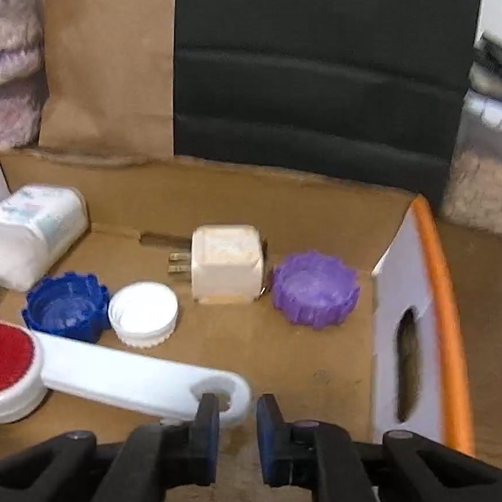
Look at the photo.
**In a mirrored, selfie-style preview of this shot, which way from the blue cap near (66, 306) is the cream plug adapter: left or right?**
left

**If I put my fingers on the left side of the cream plug adapter, from the camera's view, are they between the cream plug adapter and the purple cap near (315, 295)?**
no

